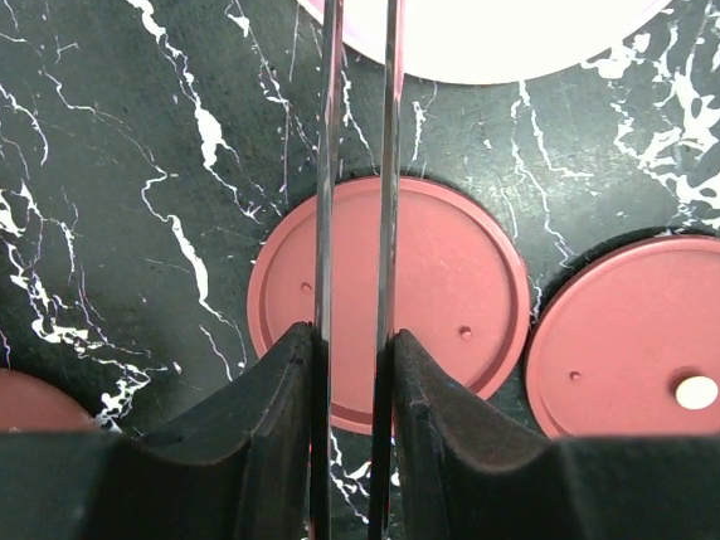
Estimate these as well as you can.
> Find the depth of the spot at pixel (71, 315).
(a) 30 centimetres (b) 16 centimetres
a
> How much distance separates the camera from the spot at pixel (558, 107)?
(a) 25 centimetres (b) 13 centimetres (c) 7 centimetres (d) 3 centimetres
a
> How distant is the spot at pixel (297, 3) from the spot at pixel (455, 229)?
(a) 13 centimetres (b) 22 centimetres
a
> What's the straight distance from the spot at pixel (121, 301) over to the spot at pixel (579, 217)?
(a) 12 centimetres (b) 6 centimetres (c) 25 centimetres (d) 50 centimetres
c
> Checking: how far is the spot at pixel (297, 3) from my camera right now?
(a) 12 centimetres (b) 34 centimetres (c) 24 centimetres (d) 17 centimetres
c
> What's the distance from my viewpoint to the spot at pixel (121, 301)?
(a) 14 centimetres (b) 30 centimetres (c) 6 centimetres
b
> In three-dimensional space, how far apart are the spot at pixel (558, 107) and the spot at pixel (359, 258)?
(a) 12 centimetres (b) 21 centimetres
a
